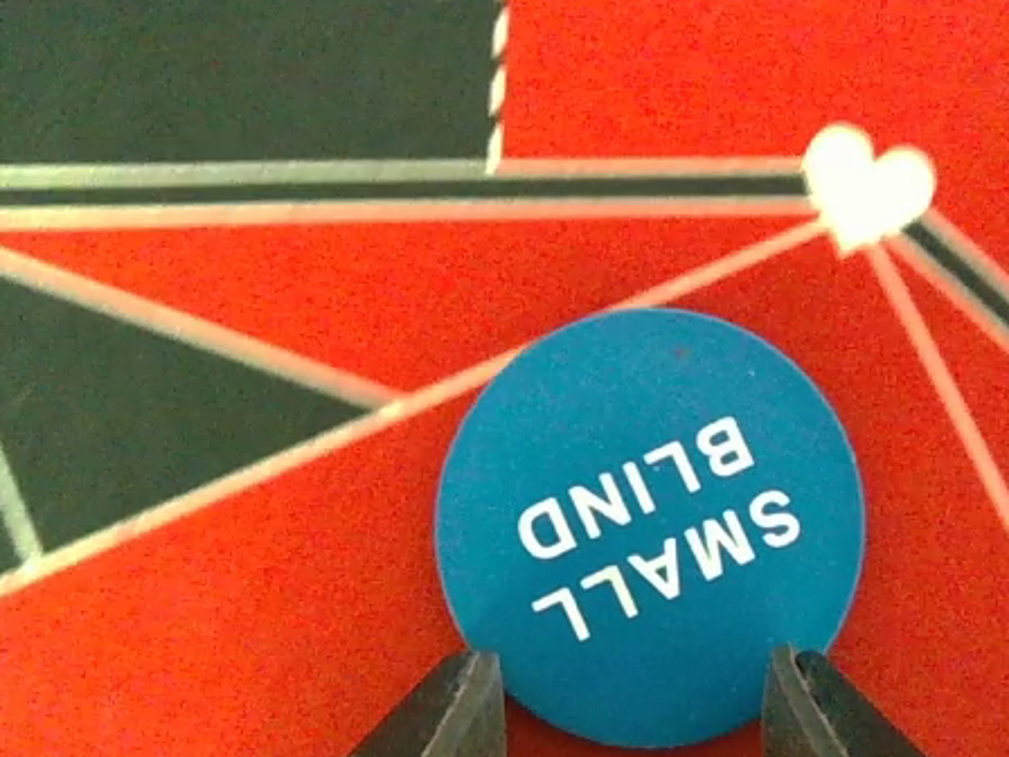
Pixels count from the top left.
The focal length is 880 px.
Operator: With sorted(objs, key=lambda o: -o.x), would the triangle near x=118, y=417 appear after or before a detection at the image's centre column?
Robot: After
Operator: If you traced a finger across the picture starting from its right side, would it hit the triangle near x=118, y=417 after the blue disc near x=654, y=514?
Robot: Yes
